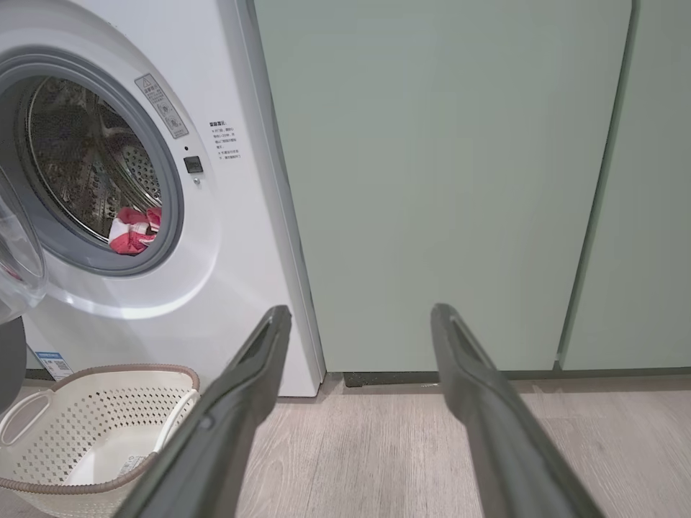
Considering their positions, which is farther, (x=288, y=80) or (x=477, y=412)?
(x=288, y=80)

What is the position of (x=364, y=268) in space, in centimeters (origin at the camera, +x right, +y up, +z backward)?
(3.2, -1.7, -56.3)

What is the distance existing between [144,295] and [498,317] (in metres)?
0.633

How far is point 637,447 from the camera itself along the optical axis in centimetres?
54.0

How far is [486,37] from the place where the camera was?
1.341ft

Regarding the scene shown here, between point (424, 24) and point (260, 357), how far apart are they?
44.9cm

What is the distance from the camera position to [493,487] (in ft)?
0.197

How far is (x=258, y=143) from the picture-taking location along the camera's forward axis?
0.490m

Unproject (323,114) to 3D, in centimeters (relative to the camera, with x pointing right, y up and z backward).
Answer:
(-2.7, 18.4, -47.0)

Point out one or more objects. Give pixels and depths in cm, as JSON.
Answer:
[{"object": "basket", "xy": [146, 368], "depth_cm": 66.3}, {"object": "clothes", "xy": [134, 229], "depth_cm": 69.6}]

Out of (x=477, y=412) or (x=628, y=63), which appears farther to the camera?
(x=628, y=63)

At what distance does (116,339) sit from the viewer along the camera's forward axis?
2.287ft

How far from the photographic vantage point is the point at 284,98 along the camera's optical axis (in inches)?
18.34

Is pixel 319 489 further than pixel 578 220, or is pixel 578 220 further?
pixel 319 489

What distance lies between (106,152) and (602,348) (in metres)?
0.959

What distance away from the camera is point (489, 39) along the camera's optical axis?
40.9 cm

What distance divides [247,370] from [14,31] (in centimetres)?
66.1

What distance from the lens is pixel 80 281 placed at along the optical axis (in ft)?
2.188
